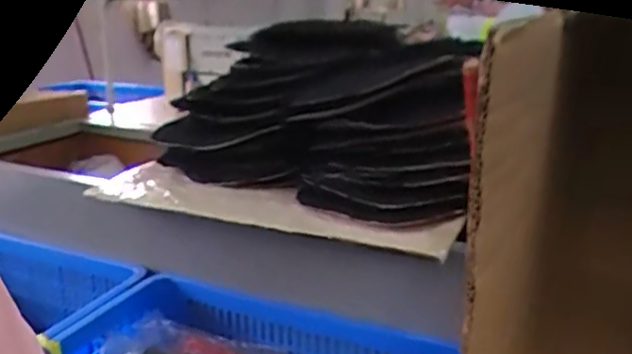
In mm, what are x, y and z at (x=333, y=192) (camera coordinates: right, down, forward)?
(26, 23, 870)

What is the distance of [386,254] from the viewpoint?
0.78m

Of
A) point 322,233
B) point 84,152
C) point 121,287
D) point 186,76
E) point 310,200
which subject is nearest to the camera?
point 322,233

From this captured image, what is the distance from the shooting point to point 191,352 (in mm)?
926

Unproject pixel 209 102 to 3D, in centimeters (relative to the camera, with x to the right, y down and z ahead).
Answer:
(-18.7, -13.2, 104.3)

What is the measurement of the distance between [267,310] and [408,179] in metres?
0.31

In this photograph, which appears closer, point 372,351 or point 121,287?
point 372,351

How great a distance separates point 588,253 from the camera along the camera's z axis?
0.76 metres

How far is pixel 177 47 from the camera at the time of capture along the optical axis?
5.322 feet

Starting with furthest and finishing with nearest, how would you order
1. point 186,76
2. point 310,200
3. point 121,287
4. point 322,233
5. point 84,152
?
point 186,76 > point 84,152 > point 121,287 > point 310,200 > point 322,233

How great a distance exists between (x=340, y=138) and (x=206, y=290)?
1.111ft

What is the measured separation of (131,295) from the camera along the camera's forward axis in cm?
100.2

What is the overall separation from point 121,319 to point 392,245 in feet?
1.63

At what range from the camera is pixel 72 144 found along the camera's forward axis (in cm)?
143.9

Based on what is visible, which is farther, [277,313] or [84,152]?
[84,152]

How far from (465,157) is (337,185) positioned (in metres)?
0.20

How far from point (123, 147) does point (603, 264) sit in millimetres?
1041

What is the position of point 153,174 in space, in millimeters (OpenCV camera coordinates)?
(-281, -4, 1021)

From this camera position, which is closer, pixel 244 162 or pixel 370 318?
pixel 370 318

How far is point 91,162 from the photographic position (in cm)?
138.6

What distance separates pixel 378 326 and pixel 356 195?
190mm

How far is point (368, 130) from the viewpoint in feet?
2.82

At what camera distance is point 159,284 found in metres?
1.00
